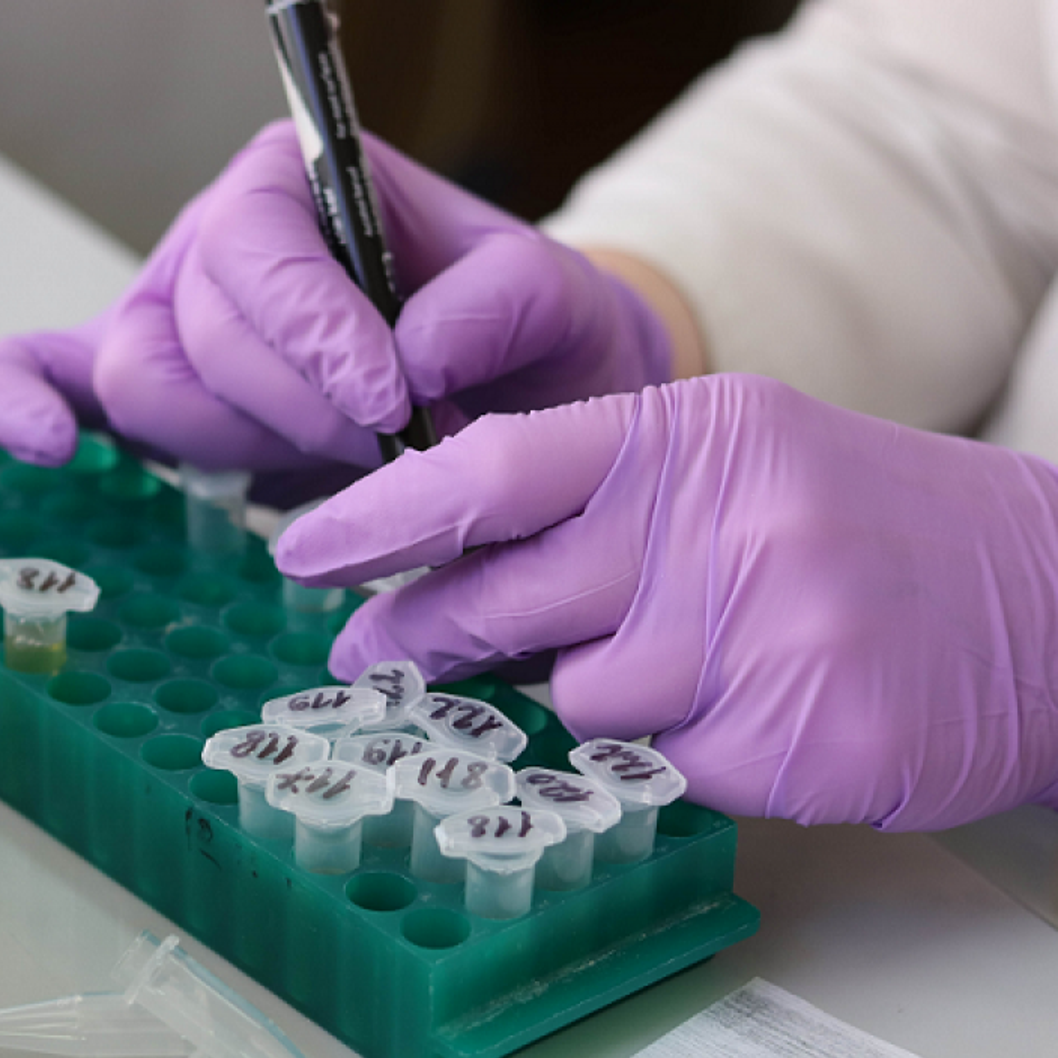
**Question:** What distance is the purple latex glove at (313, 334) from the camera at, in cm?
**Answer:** 56.8 cm.

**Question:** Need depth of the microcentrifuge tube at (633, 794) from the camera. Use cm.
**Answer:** 48.6 cm.

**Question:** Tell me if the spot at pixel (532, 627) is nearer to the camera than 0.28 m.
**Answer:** No.

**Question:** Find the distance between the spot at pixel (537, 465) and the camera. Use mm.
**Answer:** 516 mm.

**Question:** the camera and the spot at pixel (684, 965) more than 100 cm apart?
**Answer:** No.

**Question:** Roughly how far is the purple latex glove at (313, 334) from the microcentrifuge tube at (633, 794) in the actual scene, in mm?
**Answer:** 132 mm.

